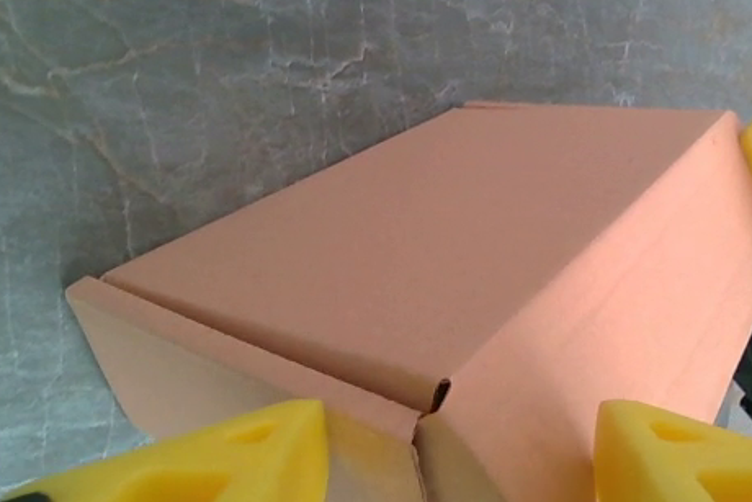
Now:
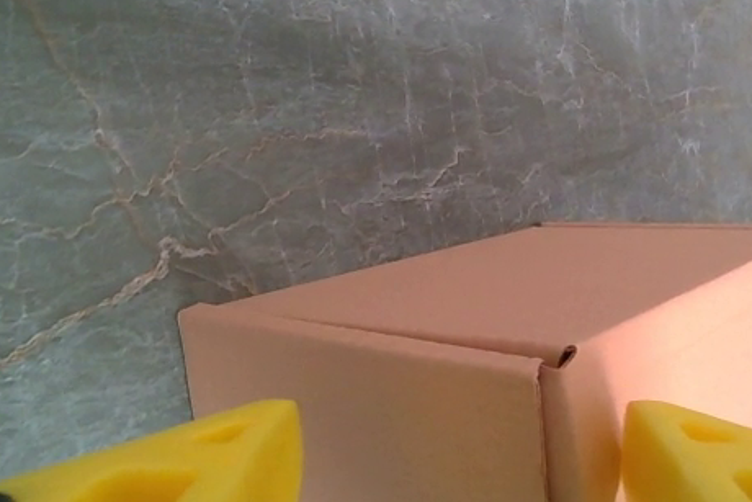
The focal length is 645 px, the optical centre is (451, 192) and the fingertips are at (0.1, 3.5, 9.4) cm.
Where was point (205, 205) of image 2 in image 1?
[46, 39]
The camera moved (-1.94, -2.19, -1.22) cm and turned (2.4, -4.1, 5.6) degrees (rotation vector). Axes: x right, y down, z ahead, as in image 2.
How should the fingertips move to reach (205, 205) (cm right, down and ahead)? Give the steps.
Match in image 1: (46, 39)
Lens distortion: small
With the camera's turn undone = (46, 39) rotated by (-2.4, 4.1, -5.6) degrees = (99, 109)
Shift in x = 99 - 205 = -106 px
Pixels from centre = 99 - 451 = -352 px
Depth = (focal length * move right - pixels from centre * move ahead) / shift = (645 * (-1.94) - (-352) * (-1.22)) / (-106) = (-1251.3 - 429.44) / (-106) = -1680.74 / (-106) = 15.9 cm
Right of the camera = (x - centre x) * depth / focal length = (205 - 451) * 15.9 / 645 = -6.1 cm
Down from the camera = (y - centre y) * depth / focal length = (205 - 192) * 15.9 / 645 = 0.3 cm
From the fingertips = (right, down, depth) - fingertips = (-6.1, 0.3, 15.9) - (0.1, 3.5, 9.4) = (-6.2, -3.2, 6.5) cm
Between the fingers? no
